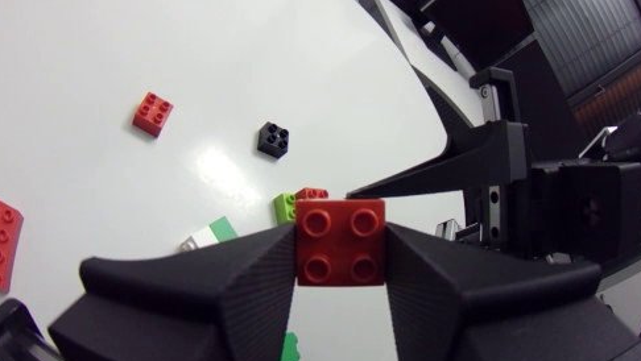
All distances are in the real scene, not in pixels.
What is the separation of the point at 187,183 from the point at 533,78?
72.87 inches

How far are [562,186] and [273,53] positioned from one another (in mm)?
429

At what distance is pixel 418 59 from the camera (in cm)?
99.1

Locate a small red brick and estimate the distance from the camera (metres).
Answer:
(152, 112), 0.249 metres

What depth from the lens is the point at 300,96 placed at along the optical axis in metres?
0.44

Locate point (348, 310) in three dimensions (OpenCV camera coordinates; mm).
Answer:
(32, 156, 334)

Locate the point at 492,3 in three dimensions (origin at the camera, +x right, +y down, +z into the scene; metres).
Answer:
(0.770, -0.780, 1.004)

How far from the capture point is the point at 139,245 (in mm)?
216

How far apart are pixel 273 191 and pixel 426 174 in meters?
0.24

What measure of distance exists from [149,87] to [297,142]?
7.93 inches

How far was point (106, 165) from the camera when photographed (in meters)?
0.22

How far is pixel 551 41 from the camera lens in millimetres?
1654

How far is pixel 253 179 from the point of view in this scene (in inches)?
12.78

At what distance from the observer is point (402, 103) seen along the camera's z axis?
2.276ft

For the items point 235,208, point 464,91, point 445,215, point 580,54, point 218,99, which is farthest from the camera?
point 580,54

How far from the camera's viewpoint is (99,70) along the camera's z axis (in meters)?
0.23

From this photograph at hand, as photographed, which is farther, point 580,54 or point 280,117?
point 580,54

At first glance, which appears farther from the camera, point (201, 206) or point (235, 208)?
point (235, 208)
